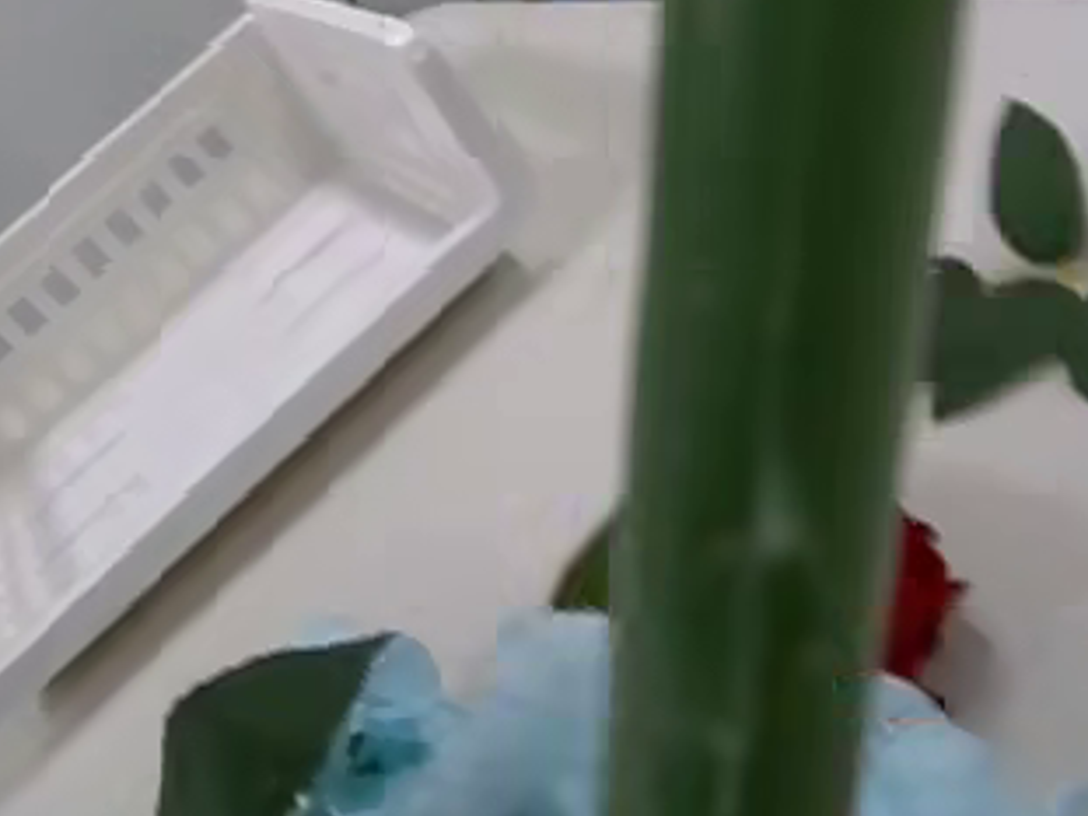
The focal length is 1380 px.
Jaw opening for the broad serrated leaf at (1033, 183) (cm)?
About 2.9 cm.

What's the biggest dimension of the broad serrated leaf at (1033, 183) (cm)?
About 5.0 cm.

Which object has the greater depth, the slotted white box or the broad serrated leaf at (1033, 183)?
The slotted white box.

